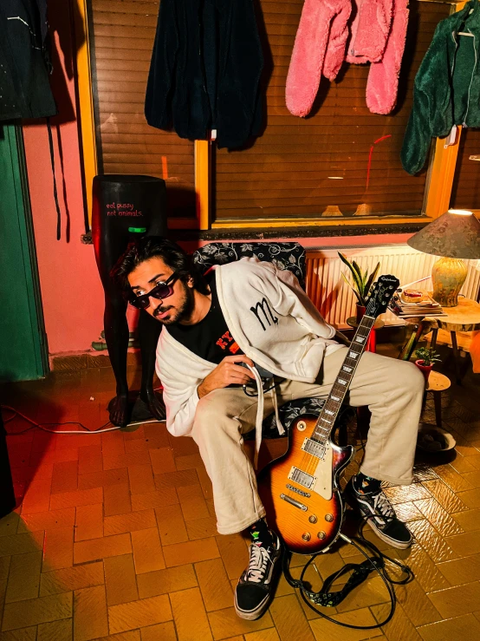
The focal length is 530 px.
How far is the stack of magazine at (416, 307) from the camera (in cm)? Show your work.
Edges: (388, 306), (441, 307)
Real span: about 27.1 cm
Apparent span = sqrt((441 - 388)^2 + (307 - 306)^2) = 53 px
Distance = focal length * real span / apparent span = 530 * 27.1 / 53 = 271.0 cm
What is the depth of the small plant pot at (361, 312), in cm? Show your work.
Edges: (357, 303), (357, 324)
Real span: about 10.9 cm
Apparent span = 324 - 303 = 21 px
Distance = focal length * real span / apparent span = 530 * 10.9 / 21 = 275.1 cm
